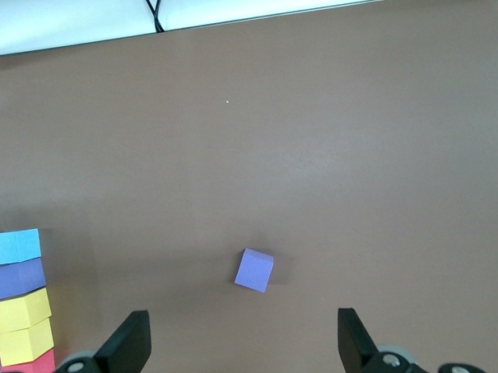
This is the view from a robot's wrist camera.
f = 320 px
Determine if the end effector, advanced 70 centimetres along its pointing direction, would still be short of the purple block at (x=257, y=263). No
